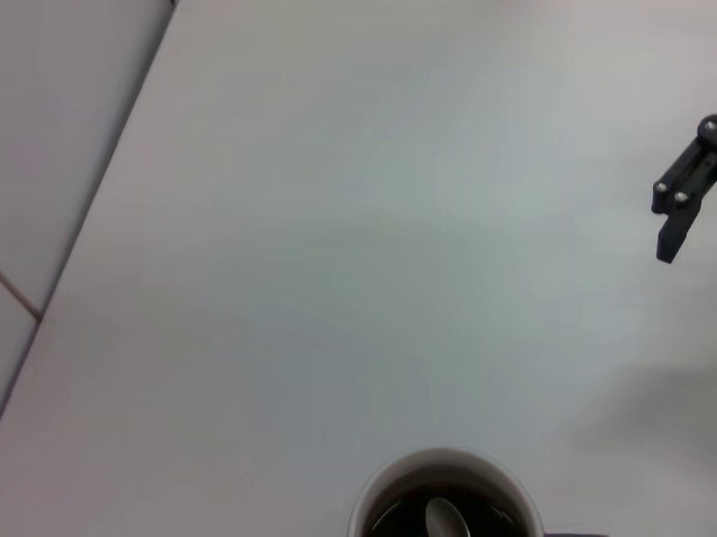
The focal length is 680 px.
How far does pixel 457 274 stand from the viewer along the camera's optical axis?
457mm

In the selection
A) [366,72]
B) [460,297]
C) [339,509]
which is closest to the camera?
[339,509]

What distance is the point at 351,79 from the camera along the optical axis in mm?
587

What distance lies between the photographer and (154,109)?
0.598 metres

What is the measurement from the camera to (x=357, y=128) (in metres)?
0.551

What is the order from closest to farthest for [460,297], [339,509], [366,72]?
[339,509], [460,297], [366,72]

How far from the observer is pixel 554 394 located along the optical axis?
0.401 meters

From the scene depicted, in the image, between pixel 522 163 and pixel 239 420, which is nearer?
pixel 239 420

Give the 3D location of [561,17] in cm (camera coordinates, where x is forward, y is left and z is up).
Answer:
(59.6, -17.4, 21.6)

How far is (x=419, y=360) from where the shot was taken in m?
0.424

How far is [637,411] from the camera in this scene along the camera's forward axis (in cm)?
39.0

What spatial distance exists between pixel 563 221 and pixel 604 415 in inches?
5.53

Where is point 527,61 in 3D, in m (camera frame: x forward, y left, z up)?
(0.570, -0.139, 0.171)

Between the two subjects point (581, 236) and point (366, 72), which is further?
point (366, 72)

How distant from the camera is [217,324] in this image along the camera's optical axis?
46.0 centimetres

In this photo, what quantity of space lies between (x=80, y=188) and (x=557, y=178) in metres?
0.369

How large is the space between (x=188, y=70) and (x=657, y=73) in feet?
1.301

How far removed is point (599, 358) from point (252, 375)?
0.696 feet

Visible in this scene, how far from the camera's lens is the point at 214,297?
0.474 m

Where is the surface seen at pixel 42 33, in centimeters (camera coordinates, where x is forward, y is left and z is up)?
(51.6, 23.7, 17.7)

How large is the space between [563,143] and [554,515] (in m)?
0.272

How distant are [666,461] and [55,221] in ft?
1.454
